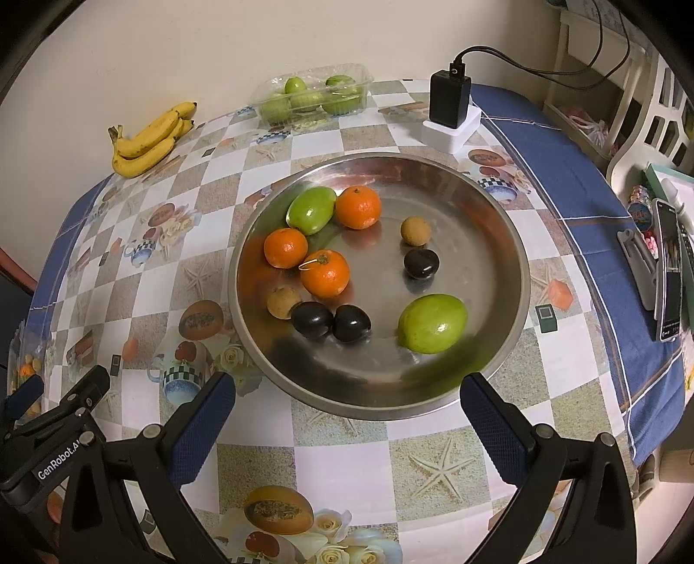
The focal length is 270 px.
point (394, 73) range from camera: 36.7 centimetres.
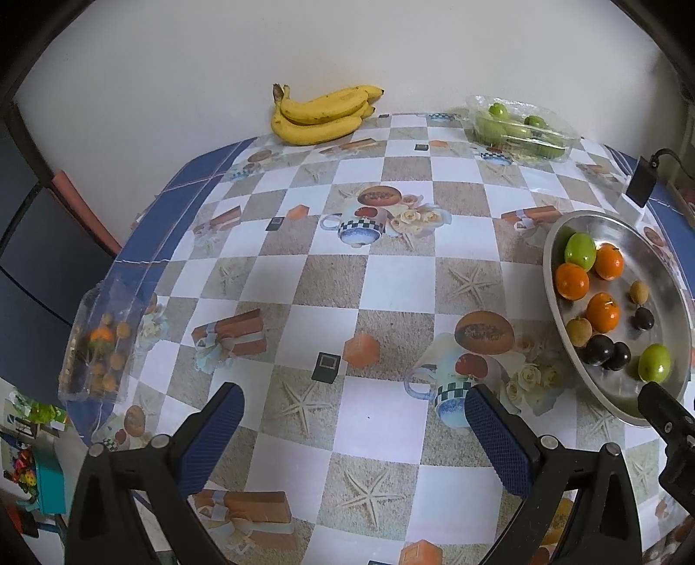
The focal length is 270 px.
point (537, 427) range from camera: 15.2 centimetres.
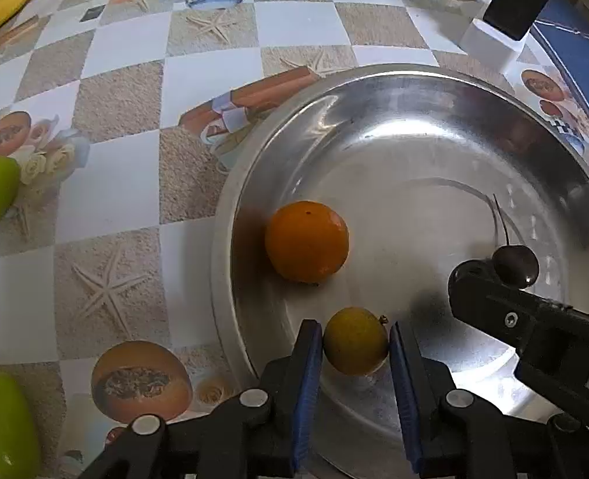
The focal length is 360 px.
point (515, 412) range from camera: 14.6 centimetres.
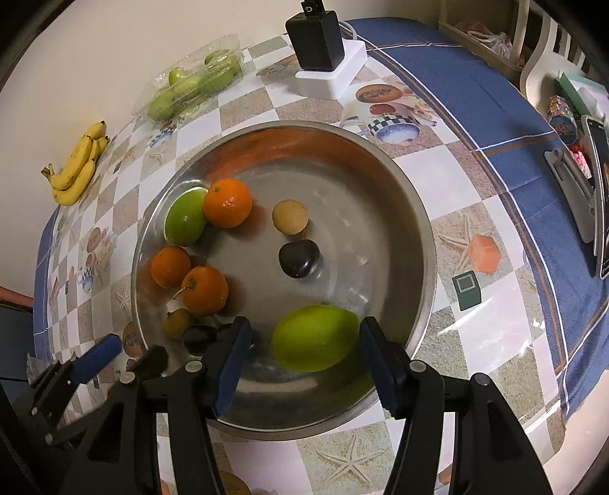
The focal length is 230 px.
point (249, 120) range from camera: 21.9 centimetres.
